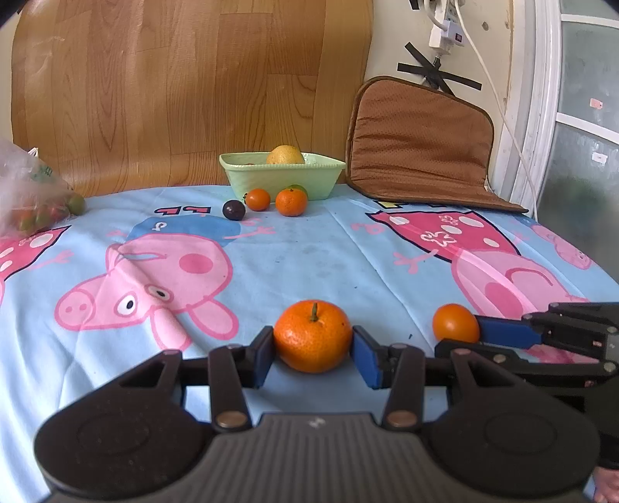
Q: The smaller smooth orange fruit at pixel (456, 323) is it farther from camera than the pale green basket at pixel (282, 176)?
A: No.
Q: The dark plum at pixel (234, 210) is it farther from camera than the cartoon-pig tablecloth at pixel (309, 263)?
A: Yes.
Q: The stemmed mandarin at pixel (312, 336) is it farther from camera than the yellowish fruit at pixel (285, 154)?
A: No.
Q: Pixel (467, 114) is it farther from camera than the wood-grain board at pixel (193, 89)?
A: Yes.
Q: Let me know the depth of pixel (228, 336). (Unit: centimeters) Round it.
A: 16
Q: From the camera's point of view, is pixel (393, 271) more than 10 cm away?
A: Yes.
